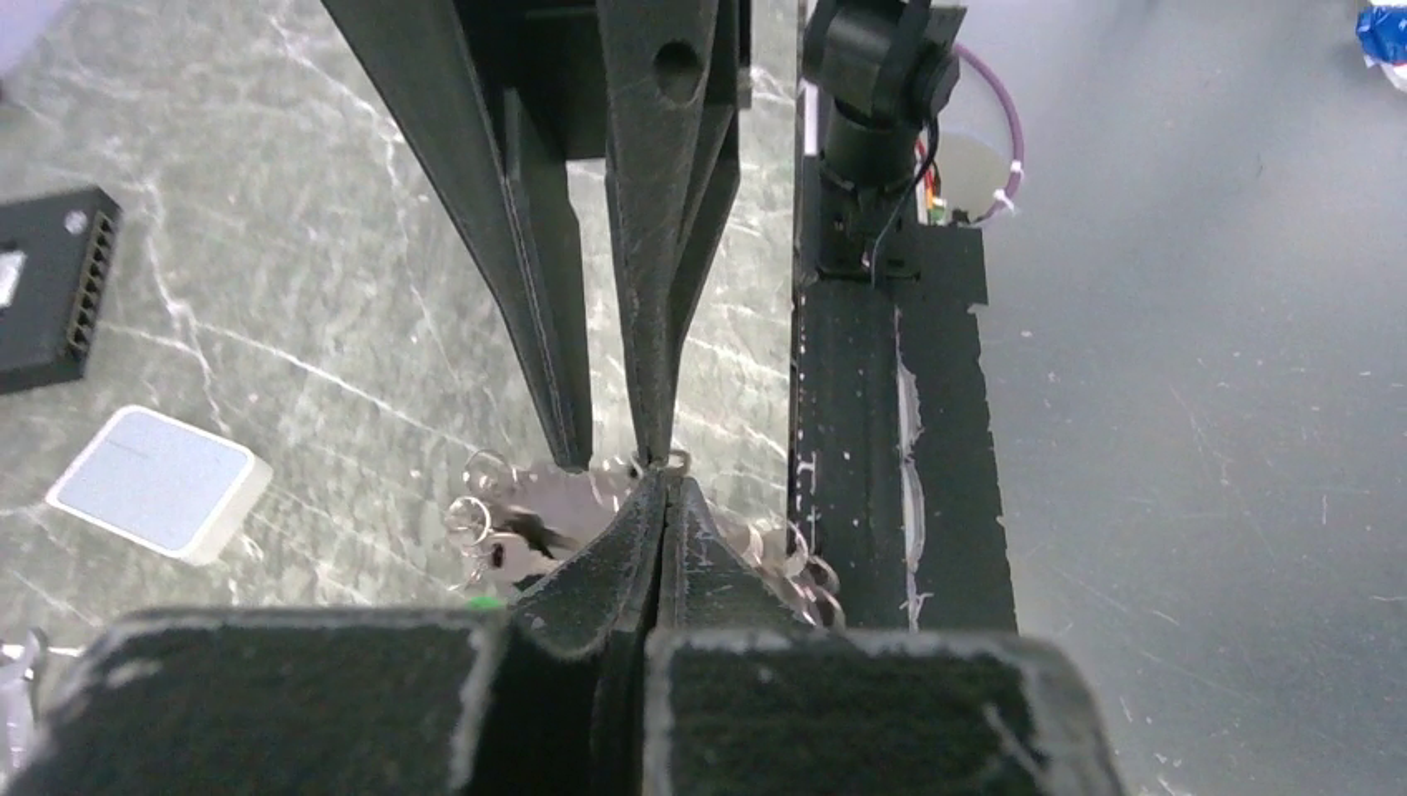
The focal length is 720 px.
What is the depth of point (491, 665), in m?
0.034
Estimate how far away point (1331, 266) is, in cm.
47.2
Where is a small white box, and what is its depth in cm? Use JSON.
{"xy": [163, 481], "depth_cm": 41.1}
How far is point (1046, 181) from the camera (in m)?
0.516
